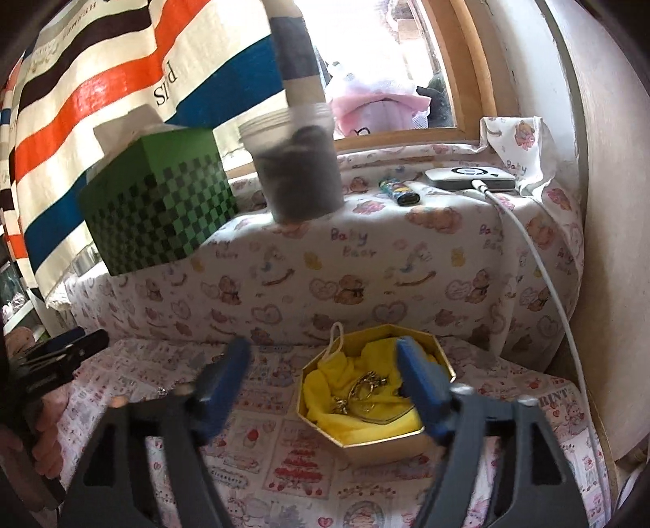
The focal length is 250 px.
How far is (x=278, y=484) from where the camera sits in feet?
0.464

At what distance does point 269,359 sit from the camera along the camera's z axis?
27.3cm

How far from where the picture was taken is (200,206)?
24.6 centimetres

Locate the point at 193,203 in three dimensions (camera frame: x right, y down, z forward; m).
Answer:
(-0.139, -0.076, 0.234)

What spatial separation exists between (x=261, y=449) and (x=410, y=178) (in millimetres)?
323

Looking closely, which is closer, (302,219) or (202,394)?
(202,394)

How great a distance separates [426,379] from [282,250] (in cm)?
17.5

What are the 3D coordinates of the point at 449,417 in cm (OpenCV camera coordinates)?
(4.0, 4.6, 6.2)

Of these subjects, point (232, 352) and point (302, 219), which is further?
point (302, 219)

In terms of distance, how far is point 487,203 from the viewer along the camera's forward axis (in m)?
0.174

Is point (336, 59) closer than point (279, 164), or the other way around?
point (279, 164)

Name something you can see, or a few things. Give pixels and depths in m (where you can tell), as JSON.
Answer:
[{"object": "green checkered box", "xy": [159, 211], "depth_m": 0.196}, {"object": "gold octagonal box", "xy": [378, 447], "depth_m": 0.126}, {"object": "cable", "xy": [509, 212]}, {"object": "wall", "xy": [609, 244]}, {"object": "lighter", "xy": [400, 191], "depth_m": 0.211}]

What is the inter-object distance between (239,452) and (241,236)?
20.4 cm

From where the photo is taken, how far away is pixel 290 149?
0.638 feet

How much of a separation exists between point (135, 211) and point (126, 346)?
0.300m

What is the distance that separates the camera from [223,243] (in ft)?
0.768

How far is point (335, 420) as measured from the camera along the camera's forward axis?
15.9 centimetres

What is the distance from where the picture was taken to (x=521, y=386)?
17.1cm
